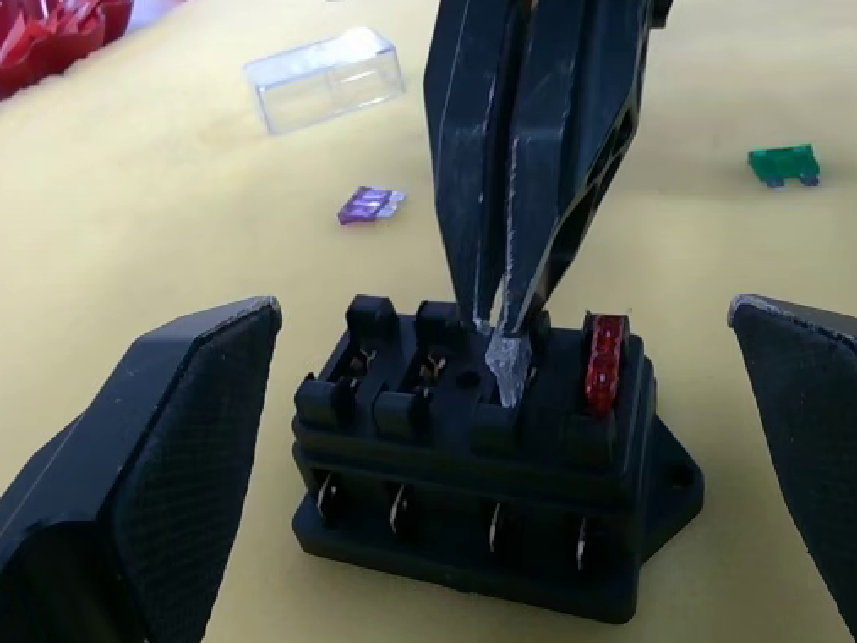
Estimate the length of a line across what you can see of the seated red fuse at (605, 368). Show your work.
Real span ≈ 1.7 cm
Endpoints: (603, 417), (609, 315)
Span in pixels = √((609 − 603)² + (417 − 315)²) = 102 px
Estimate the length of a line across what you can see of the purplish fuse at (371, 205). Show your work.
Real span ≈ 2.0 cm
Endpoints: (343, 205), (399, 205)
Span in pixels = 399 − 343 = 56 px
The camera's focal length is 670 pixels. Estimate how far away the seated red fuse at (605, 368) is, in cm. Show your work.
Depth = focal length × real span / span in pixels = 670 × 1.7 / 102 = 11.2 cm
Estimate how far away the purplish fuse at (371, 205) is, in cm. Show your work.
Depth = focal length × real span / span in pixels = 670 × 2.0 / 56 = 23.9 cm
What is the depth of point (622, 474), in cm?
10.3
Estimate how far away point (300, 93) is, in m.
0.31
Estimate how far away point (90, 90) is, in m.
0.40
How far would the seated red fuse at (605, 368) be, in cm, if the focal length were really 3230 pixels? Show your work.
Depth = focal length × real span / span in pixels = 3230 × 1.7 / 102 = 53.8 cm
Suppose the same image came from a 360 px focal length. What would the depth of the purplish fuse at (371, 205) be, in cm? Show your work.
Depth = focal length × real span / span in pixels = 360 × 2.0 / 56 = 12.9 cm
